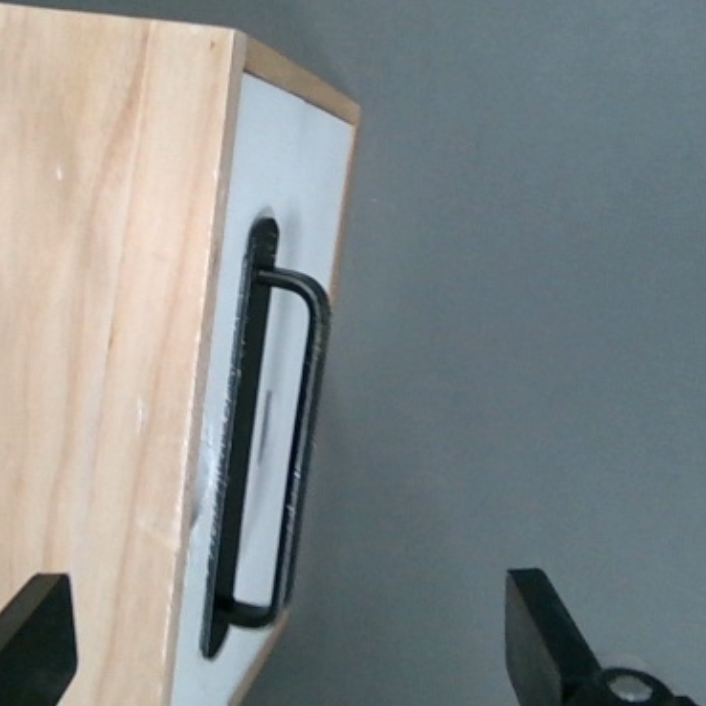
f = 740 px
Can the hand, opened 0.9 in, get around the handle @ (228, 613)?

No

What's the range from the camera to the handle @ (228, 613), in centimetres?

34.1 cm

